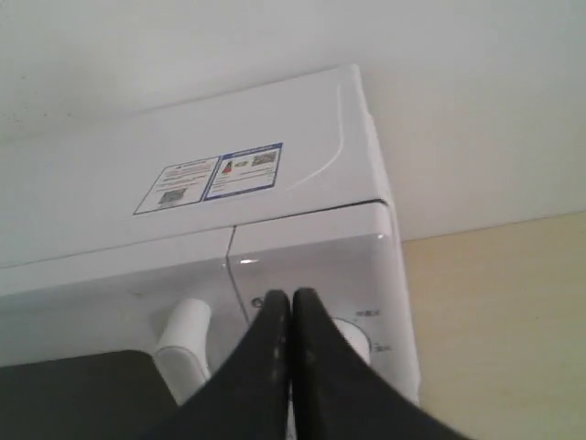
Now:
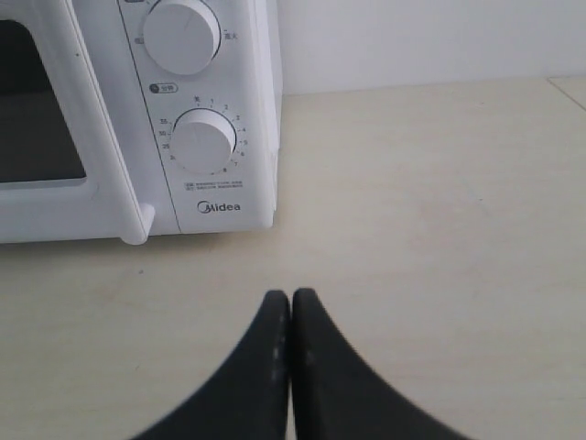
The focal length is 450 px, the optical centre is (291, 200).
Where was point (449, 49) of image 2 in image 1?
[580, 180]
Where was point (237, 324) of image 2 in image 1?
out of view
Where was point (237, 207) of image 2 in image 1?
out of view
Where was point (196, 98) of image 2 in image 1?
hidden
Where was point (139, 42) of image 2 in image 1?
hidden
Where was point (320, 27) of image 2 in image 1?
[425, 181]
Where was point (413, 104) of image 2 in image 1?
[551, 252]
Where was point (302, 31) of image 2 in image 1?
[406, 187]
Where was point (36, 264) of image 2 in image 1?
out of view
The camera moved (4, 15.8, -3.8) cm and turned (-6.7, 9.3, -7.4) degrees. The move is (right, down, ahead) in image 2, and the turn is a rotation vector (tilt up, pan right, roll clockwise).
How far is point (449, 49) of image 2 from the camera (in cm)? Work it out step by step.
Match in image 1: (580, 180)
Lens distortion: small
Corrected for the turn = (580, 180) rotated by (6.7, -9.3, 7.4) degrees = (491, 161)
Shift in y = 161 − 49 = 112 px
Pixels from centre = 161 − 200 = -39 px
Depth = (focal length × move down − pixels from centre × move ahead) ÷ shift = (450 × 15.8 − (-39) × (-3.8)) ÷ 112 = (7110 − 148.2) ÷ 112 = 6961.8 ÷ 112 = 62.2 cm
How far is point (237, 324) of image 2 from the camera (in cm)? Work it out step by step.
Match in image 1: out of view, so can't triangulate
Depth by eye ≈ 32.7 cm
